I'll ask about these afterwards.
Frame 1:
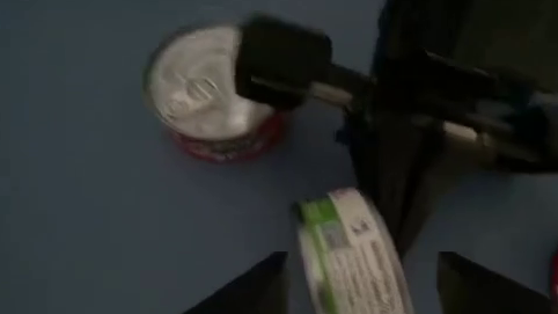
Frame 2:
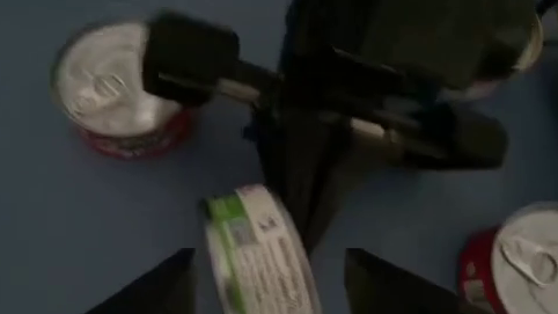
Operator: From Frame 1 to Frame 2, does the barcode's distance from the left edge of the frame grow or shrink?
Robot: shrink
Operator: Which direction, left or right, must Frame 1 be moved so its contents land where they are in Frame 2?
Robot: left
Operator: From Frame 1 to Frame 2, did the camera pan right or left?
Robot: right
